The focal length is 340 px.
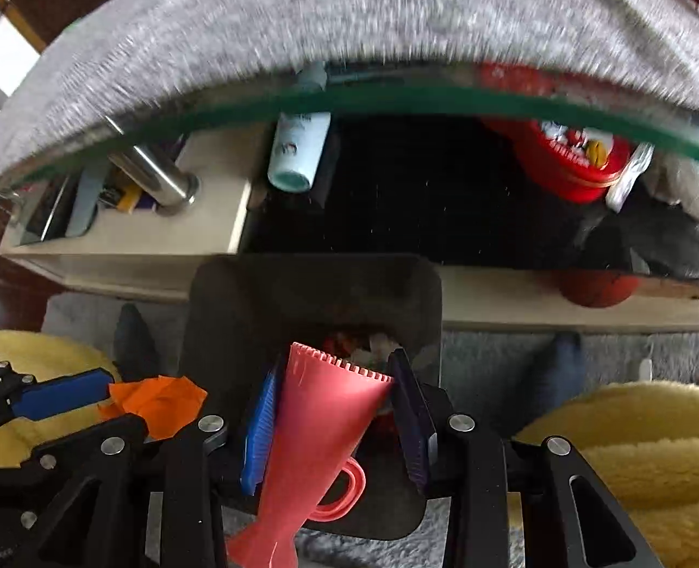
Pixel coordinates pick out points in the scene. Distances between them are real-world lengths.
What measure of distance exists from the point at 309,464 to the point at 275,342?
0.132 m

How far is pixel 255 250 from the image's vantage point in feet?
0.886

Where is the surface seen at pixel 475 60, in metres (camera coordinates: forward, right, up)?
(0.076, 0.037, 0.064)

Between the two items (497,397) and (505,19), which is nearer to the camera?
(505,19)

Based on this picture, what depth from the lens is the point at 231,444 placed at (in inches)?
2.87

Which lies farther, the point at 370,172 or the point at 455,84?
the point at 370,172

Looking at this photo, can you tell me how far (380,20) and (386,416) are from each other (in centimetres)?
20.4

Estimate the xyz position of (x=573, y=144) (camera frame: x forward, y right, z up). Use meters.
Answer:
(0.201, 0.176, 0.107)

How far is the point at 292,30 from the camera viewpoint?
9.4 centimetres

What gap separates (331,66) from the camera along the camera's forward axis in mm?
85

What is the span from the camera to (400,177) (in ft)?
0.885

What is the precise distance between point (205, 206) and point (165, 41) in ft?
0.582

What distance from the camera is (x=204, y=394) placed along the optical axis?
0.146 metres

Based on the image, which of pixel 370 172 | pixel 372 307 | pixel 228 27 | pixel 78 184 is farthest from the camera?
pixel 78 184

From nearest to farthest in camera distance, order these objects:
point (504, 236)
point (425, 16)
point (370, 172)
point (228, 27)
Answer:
point (425, 16) < point (228, 27) < point (504, 236) < point (370, 172)

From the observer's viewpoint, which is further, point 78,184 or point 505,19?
point 78,184

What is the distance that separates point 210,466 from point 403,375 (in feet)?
0.210

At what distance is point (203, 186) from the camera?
291 millimetres

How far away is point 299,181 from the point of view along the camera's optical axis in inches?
10.17

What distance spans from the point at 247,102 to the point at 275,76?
0.040 ft

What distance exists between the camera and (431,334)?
20.5cm

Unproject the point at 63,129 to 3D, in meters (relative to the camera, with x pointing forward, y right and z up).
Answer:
(0.113, -0.150, 0.082)

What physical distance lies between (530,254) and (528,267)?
0.035 feet
